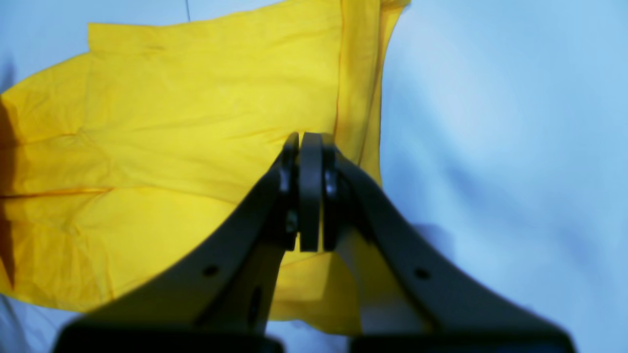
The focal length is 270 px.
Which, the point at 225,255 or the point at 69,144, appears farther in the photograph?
the point at 69,144

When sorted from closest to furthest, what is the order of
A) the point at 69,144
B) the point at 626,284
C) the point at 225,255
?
1. the point at 225,255
2. the point at 626,284
3. the point at 69,144

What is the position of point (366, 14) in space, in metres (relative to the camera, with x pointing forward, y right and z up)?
(0.182, 0.035, 0.110)

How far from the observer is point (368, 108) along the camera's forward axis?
0.188 metres

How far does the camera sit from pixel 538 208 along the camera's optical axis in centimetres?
17.5

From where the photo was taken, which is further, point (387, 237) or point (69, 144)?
point (69, 144)

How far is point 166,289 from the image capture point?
5.2 cm

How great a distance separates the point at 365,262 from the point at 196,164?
7.14 inches

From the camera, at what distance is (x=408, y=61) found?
18.9 cm

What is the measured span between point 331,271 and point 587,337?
0.559 feet

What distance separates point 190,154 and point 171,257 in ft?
0.286

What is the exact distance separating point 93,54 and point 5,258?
0.208 metres

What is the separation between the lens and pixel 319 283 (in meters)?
0.207

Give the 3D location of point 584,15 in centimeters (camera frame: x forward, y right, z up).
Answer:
(16.7, 17.1, 10.2)

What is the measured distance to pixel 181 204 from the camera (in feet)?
0.727

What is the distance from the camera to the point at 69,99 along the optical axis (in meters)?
0.233

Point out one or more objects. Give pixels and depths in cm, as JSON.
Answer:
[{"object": "T-shirt", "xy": [196, 112], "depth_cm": 21.6}]

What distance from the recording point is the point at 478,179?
0.181 meters
